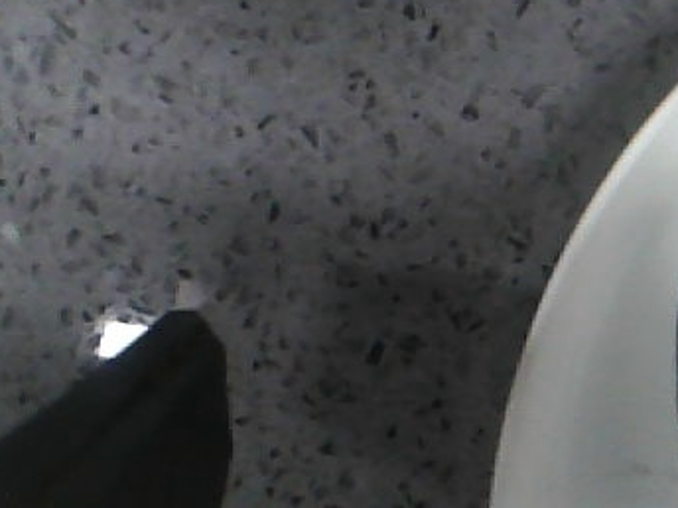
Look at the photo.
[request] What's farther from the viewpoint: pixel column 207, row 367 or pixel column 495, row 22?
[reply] Pixel column 495, row 22.
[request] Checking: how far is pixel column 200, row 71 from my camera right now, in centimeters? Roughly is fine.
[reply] About 14 cm.
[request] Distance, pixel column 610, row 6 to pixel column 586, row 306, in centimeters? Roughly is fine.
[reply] About 4 cm.
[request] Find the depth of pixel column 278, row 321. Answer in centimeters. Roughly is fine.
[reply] About 14 cm.
